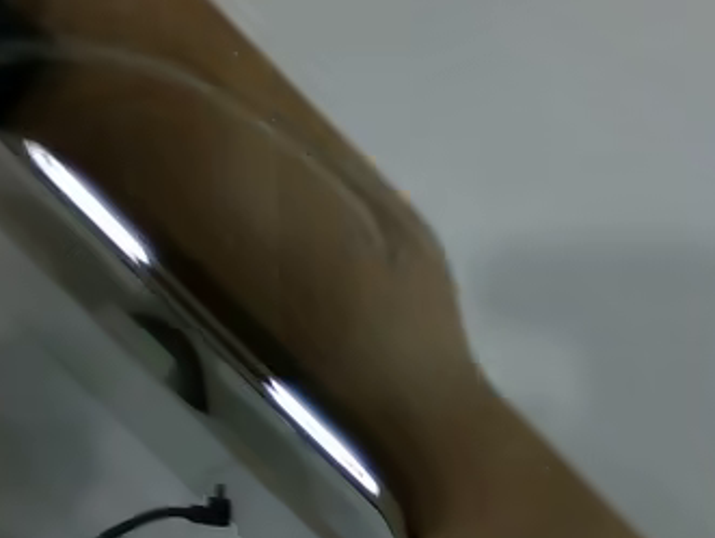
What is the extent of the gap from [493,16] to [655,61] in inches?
2.35

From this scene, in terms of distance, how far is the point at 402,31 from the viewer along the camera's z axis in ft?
1.578

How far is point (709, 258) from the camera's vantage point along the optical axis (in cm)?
47.3

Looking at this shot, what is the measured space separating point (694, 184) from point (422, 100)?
4.03 inches

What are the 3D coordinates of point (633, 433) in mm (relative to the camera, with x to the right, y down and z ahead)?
(102, 60, 477)

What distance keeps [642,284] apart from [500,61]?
0.095m

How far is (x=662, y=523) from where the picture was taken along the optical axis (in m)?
0.465

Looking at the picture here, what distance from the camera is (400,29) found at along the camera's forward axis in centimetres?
48.1

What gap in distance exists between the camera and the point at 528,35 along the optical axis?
47.7cm

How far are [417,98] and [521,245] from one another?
6.5 cm

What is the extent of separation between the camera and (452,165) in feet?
1.579

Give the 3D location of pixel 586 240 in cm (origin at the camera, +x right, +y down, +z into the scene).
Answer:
(8.3, -1.0, 47.8)

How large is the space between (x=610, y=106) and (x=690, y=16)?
0.041 metres

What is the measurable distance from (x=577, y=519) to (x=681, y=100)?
0.510 ft

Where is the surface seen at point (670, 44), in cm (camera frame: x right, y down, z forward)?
(11.1, -7.9, 47.2)

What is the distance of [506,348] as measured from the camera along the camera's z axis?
1.578ft

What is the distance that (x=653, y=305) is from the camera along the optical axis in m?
0.476

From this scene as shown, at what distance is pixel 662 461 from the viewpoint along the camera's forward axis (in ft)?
1.561
